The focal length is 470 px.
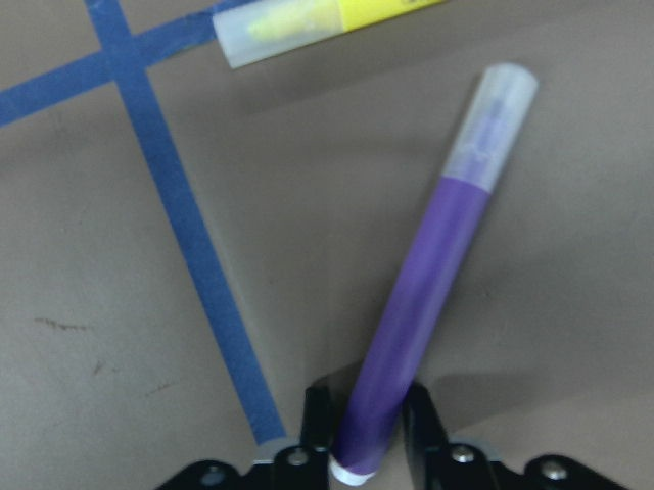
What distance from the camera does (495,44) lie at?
0.145 m

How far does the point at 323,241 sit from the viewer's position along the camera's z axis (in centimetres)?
14.8

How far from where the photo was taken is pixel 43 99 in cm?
14.5

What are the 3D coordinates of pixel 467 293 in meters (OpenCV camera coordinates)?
(0.043, 0.016, 0.151)

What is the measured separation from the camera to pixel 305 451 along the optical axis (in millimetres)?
115

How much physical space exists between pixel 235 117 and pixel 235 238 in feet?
0.122

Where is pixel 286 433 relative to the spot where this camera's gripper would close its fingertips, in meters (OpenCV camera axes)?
(-0.026, 0.003, -0.007)

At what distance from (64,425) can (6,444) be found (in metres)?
0.020

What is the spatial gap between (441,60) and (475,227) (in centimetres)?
5.2

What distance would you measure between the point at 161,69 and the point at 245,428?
0.379 ft

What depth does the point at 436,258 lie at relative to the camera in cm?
14.1

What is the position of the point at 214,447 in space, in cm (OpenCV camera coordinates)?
(-3.8, 6.6, 15.3)

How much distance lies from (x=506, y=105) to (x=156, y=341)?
13.0cm

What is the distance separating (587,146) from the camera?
0.147 meters

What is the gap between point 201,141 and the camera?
0.146 meters

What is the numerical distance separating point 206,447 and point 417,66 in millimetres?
138

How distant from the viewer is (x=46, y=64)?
0.144 m

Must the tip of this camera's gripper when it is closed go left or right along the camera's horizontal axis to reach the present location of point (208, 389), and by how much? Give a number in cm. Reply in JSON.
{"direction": "left", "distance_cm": 5.1}

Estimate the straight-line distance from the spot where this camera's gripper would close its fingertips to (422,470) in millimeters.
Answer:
35

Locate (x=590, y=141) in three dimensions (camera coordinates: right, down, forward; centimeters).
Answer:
(8.1, -3.2, 14.7)

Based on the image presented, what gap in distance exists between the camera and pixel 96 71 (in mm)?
144
